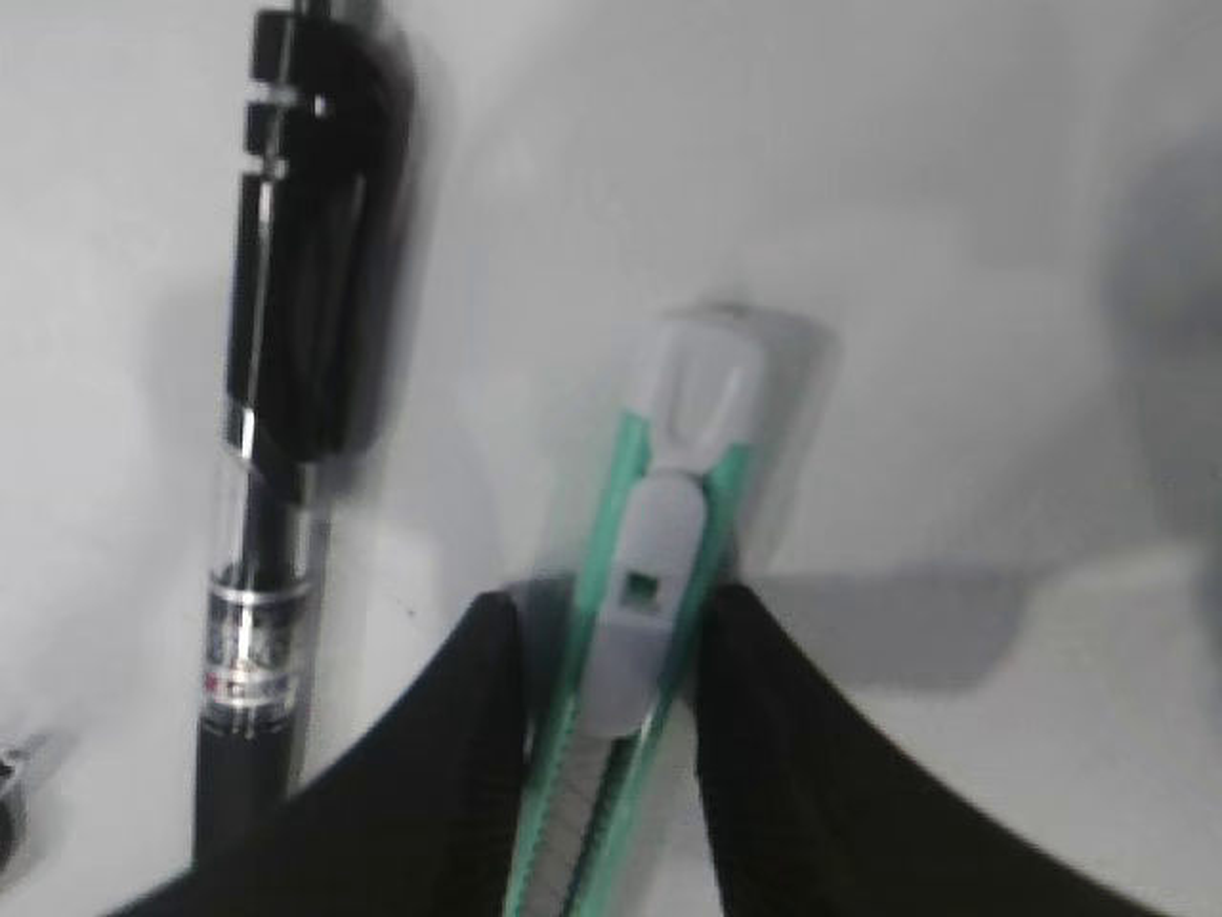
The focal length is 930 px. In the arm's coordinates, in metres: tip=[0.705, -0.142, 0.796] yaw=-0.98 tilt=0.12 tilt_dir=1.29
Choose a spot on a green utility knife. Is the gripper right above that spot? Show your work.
Green utility knife: pixel (640, 652)
Spot straight below the gripper: (606, 619)
Offset right in the image: about 0.006 m
Offset up in the image: about 0.005 m, after correcting for the viewing angle (in raw pixels, the point is below the landing spot)
Image right, in the arm's axes = (cos(yaw), sin(yaw)) = (cos(-0.98), sin(-0.98)) = (0.557, -0.830)
Image up, in the arm's axes = (-sin(yaw), cos(yaw)) = (0.830, 0.557)
Move = offset right * image right + offset up * image up = 0.006 * (0.557, -0.830) + 0.005 * (0.830, 0.557) = (0.007, -0.002) m
New position = tip + move = (0.705, -0.142) + (0.007, -0.002) = (0.712, -0.144) m
Length of the move = sqrt(0.007^2 + (-0.002)^2) = 0.007 m
Lined up (within 0.02 m)? 0.007 < 0.02, so yes
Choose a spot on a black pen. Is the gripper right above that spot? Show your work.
Black pen: pixel (287, 438)
Spot straight below the gripper: (606, 619)
Offset right in the image: about -0.035 m
Offset up in the image: about 0.027 m
Image right, in the arm's axes = (cos(yaw), sin(yaw)) = (cos(-0.98), sin(-0.98)) = (0.557, -0.830)
Image up, in the arm's axes = (-sin(yaw), cos(yaw)) = (0.830, 0.557)
Move = offset right * image right + offset up * image up = -0.035 * (0.557, -0.830) + 0.027 * (0.830, 0.557) = (0.003, 0.044) m
New position = tip + move = (0.705, -0.142) + (0.003, 0.044) = (0.708, -0.098) m
Length of the move = sqrt(0.003^2 + 0.044^2) = 0.044 m
Lined up (within 0.02 m)? 0.044 >= 0.02, so no
